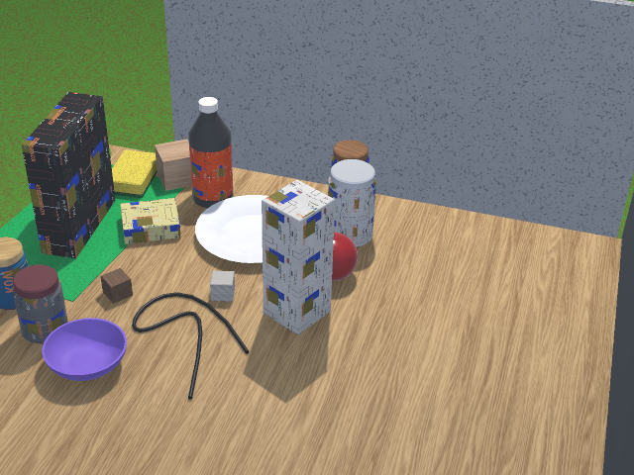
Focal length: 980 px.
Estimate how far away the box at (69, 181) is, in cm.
152.7
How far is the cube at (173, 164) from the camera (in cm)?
168.9
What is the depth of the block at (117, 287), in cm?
143.7
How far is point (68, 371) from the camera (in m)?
1.334
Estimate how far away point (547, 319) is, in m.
1.447
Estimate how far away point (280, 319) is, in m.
1.419
